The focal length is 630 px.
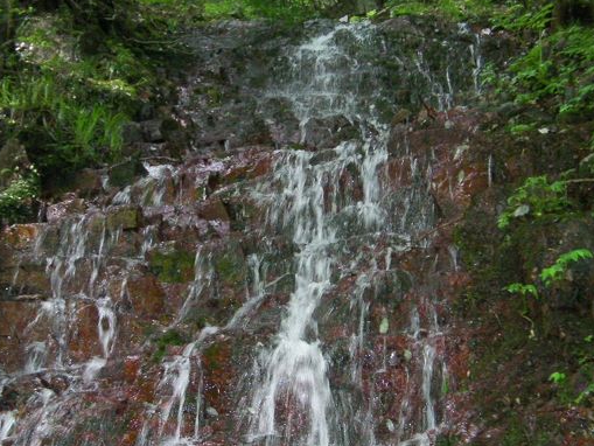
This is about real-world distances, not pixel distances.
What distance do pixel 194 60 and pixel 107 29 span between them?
1.87 m

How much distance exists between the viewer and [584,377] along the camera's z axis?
15.0 ft

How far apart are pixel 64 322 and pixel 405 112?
16.9 feet

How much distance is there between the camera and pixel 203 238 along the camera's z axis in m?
7.76

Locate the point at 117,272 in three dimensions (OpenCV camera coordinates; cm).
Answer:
(-213, 59, 745)

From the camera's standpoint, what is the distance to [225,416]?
557 centimetres

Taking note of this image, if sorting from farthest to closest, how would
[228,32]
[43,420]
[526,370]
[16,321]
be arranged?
[228,32]
[16,321]
[43,420]
[526,370]

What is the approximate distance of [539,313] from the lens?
511 cm

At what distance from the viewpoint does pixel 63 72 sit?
10.8 meters

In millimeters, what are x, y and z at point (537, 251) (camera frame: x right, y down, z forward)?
(1958, 234, 5190)

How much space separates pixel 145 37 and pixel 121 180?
5559mm

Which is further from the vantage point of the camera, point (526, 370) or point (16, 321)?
point (16, 321)

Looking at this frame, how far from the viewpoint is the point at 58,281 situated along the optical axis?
25.0 feet

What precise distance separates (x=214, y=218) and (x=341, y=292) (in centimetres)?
243

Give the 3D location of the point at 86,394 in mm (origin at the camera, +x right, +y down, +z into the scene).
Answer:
(-2019, 1643, 5993)

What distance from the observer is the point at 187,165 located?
964 cm

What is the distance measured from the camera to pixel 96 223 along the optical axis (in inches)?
316

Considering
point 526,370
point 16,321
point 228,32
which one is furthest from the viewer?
point 228,32

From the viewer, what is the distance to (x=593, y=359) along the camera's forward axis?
15.3 feet

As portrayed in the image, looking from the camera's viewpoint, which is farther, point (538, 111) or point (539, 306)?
point (538, 111)

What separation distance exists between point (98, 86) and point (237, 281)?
5524 millimetres

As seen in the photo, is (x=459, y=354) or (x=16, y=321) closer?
(x=459, y=354)

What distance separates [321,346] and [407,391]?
92 cm
